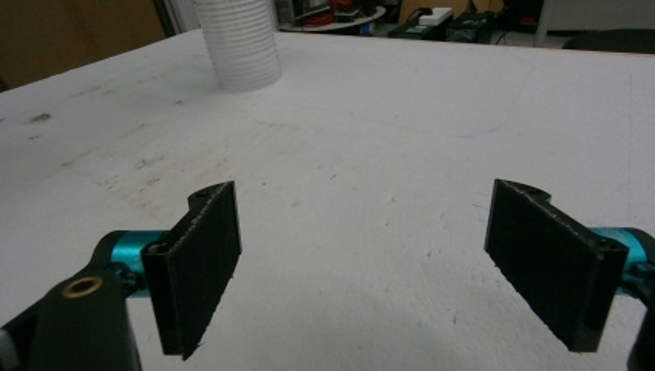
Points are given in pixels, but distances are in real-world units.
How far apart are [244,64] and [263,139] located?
114mm

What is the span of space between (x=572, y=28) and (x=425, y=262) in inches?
70.55

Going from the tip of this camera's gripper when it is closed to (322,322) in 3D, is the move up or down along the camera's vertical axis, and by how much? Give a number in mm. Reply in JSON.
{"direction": "down", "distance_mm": 50}

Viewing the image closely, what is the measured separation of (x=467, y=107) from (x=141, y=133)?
0.911 ft

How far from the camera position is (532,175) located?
19.2 centimetres

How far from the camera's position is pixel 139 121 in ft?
1.05

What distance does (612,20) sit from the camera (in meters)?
1.37

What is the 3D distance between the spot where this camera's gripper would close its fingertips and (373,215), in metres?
0.07

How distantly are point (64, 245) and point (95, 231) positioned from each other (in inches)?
0.65

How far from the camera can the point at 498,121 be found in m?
0.24

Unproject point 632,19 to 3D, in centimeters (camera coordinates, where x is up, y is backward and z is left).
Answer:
(66.2, -133.9, -122.1)

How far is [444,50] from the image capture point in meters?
0.38

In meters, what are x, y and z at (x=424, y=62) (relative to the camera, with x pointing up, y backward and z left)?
(0.129, -0.353, -0.102)

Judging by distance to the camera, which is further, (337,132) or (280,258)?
(337,132)

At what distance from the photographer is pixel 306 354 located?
0.13 m

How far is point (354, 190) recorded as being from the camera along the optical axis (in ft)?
0.66

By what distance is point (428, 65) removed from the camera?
1.129 feet

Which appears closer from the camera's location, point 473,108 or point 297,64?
point 473,108

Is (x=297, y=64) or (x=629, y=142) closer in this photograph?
(x=629, y=142)

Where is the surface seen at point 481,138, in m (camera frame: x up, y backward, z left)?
(0.032, -0.228, -0.105)

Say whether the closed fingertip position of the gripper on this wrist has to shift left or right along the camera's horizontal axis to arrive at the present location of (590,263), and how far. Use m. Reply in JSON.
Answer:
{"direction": "right", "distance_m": 0.042}

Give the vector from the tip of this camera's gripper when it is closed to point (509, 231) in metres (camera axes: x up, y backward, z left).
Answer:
(-0.006, 0.023, -0.040)

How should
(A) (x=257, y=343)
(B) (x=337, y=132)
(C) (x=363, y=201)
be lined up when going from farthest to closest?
(B) (x=337, y=132), (C) (x=363, y=201), (A) (x=257, y=343)

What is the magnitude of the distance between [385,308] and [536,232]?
0.08m

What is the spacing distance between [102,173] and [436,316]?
0.816ft

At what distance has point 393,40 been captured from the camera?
1.395 feet

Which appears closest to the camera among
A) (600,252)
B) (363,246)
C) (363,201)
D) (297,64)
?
(600,252)
